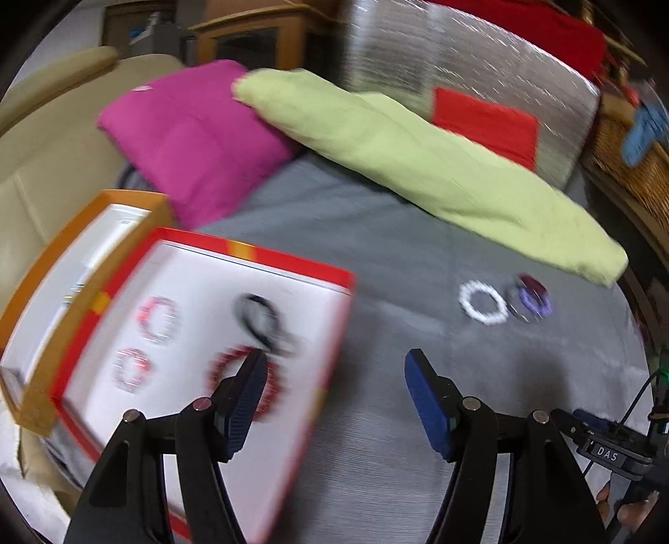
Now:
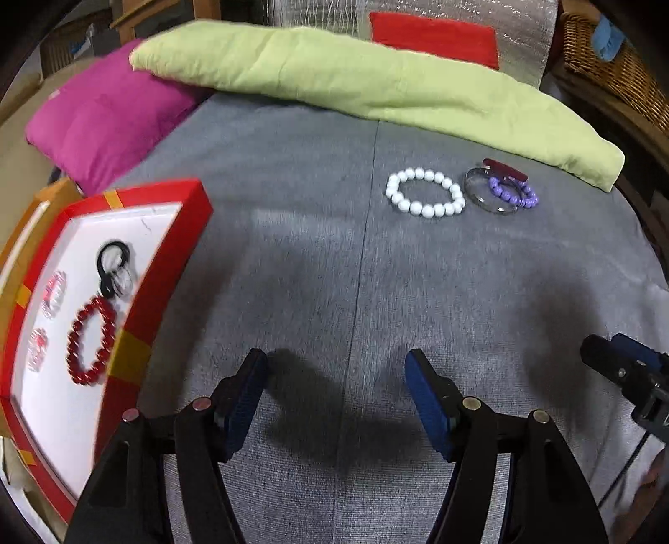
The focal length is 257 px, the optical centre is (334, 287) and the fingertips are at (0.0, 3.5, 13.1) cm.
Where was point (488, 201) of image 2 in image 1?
[520, 312]
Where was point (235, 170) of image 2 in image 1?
[351, 255]
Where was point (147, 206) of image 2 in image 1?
[289, 273]
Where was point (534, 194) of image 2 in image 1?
[550, 305]
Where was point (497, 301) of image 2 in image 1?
[518, 383]
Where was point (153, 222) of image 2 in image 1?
[294, 288]
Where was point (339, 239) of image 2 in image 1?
[435, 333]
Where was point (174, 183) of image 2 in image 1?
[329, 267]
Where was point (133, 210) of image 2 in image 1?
[265, 267]
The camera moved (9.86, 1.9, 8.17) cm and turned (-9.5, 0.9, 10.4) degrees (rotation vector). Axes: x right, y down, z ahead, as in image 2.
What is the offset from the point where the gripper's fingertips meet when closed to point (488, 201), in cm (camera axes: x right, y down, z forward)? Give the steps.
Same point in image 1: (520, 312)
Lens distortion: too large to triangulate
Estimated depth ≈ 19.2 cm
Right of the camera ≈ 13.9 cm
Down from the camera ≈ -7.7 cm
Offset = (right, down, depth) − fingertips = (13.9, -7.7, 19.2) − (0.0, 3.5, 13.1) = (13.9, -11.2, 6.1) cm
Between the fingers? no
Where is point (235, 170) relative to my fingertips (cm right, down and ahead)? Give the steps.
Same point in image 1: (351, 255)
Lens distortion: too large to triangulate
Estimated depth ≈ 21.4 cm
Right of the camera ≈ -9.4 cm
Down from the camera ≈ -11.1 cm
Offset = (right, down, depth) − fingertips = (-9.4, -11.1, 21.4) − (0.0, 3.5, 13.1) = (-9.4, -14.6, 8.3) cm
Between the fingers? no
